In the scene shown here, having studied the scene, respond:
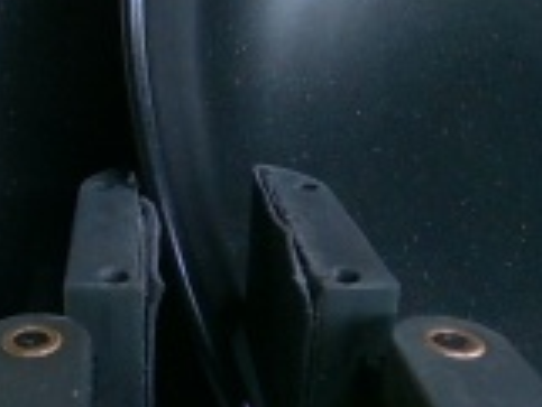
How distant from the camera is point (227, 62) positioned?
0.138 metres

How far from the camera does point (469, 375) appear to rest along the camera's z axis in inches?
2.67

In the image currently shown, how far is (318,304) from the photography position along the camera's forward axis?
0.250 feet

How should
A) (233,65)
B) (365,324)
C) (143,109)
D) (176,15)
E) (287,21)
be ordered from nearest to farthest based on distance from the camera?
1. (365,324)
2. (143,109)
3. (176,15)
4. (233,65)
5. (287,21)

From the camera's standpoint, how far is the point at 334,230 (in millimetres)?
89

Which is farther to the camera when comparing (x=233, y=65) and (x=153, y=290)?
(x=233, y=65)

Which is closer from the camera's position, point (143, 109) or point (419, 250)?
point (143, 109)

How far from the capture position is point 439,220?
0.604 ft

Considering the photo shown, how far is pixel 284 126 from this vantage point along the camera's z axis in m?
0.153

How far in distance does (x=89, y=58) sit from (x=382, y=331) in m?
0.063

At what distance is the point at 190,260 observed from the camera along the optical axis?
0.312ft

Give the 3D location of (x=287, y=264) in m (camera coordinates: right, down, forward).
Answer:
(0.002, 0.007, 0.084)

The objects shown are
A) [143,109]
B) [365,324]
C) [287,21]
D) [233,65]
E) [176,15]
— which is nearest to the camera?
[365,324]

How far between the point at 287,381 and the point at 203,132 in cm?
4.9

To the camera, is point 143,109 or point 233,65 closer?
point 143,109

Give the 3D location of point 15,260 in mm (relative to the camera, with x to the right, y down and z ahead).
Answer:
(-32, 7, 89)

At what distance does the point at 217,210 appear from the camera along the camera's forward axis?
0.111 metres

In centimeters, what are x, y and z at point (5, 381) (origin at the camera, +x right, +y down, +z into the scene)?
(-2.3, 1.6, 6.2)

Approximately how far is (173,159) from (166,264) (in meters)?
0.015

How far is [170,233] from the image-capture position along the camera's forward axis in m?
0.094

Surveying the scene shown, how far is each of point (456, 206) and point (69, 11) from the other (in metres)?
0.114

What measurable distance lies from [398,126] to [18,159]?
11.1 cm

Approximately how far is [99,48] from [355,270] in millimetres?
60
